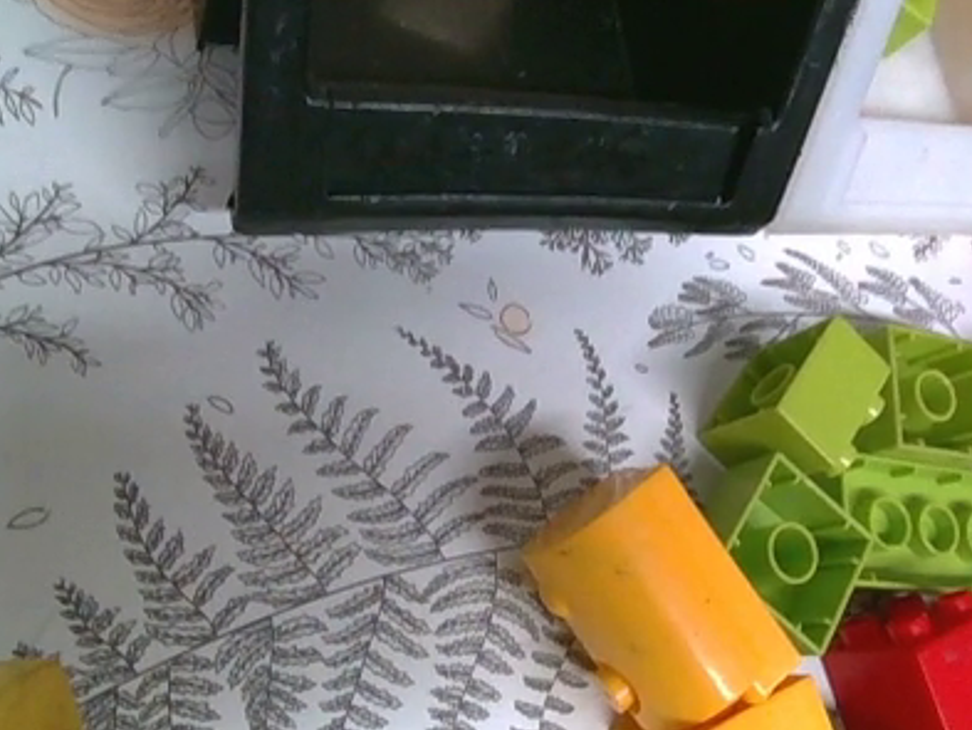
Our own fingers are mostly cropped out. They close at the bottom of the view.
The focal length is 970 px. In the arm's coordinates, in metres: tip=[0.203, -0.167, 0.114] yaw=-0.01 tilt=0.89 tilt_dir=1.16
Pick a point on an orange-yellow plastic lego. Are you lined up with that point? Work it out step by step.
Orange-yellow plastic lego: at (659, 600)
Going straight down, the gripper lands at: (318, 696)
Offset right in the image ≈ 0.055 m
Offset up in the image ≈ 0.017 m
Image right, in the arm's axes = (cos(yaw), sin(yaw)) = (cos(-0.01), sin(-0.01)) = (1.000, -0.010)
Image up, in the arm's axes = (-sin(yaw), cos(yaw)) = (0.010, 1.000)
Move = offset right × image right + offset up × image up = 0.055 × (1.000, -0.010) + 0.017 × (0.010, 1.000) = (0.055, 0.016) m
Target = tip + move = (0.203, -0.167) + (0.055, 0.016) = (0.258, -0.151) m
Distance to move = √(0.055² + 0.016²) = 0.057 m
Lined up (within 0.02 m)? 0.057 ≥ 0.02, so no
